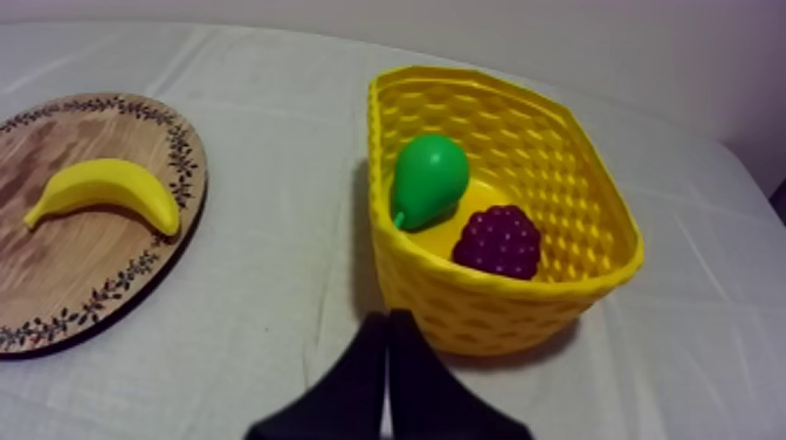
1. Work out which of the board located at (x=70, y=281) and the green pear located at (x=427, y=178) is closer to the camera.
board
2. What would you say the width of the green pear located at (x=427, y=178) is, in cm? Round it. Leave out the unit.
6
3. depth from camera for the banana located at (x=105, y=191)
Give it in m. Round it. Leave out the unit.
0.29
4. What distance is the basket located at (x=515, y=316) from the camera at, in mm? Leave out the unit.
239
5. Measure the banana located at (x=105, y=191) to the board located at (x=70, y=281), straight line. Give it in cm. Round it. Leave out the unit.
8
